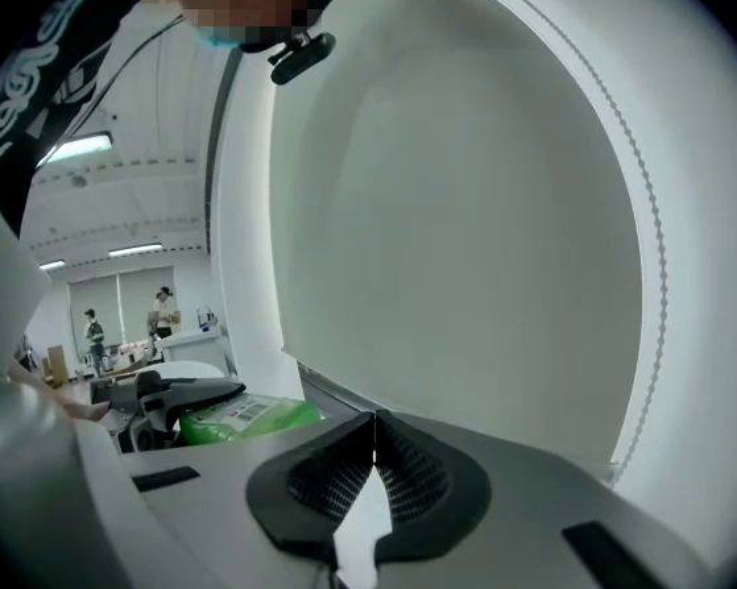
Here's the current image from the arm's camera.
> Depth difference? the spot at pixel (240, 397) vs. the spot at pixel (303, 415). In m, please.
Approximately 0.032 m
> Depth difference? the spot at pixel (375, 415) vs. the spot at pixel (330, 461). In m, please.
Approximately 0.030 m
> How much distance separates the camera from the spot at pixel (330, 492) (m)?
Approximately 0.061 m
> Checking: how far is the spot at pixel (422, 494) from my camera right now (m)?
Approximately 0.055 m
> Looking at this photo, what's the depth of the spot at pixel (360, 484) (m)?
Approximately 0.078 m
